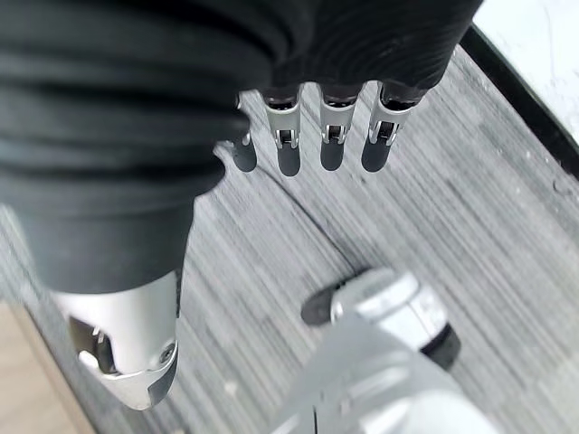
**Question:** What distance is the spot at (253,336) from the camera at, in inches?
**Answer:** 25.4 in.

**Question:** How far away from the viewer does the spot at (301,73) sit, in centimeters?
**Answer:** Maybe 7.8 cm.

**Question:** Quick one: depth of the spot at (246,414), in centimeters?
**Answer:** Around 63.1 cm.

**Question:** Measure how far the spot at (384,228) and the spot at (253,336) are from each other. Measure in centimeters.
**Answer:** I get 37.8 cm.

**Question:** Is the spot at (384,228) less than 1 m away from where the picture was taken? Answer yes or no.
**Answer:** yes

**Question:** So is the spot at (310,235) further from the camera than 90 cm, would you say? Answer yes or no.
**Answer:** no

